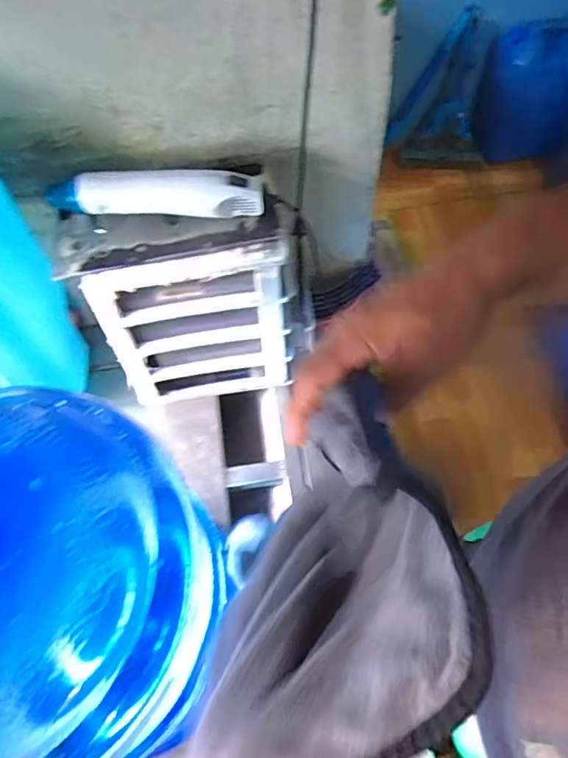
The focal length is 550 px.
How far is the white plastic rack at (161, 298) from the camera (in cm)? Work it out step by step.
Edges: (59, 276), (294, 276)
Real size ≈ 29.3 cm
Size in the image = 294 − 59 = 235 px
Depth = focal length × real size / size in the image = 550 × 29.3 / 235 = 68.6 cm
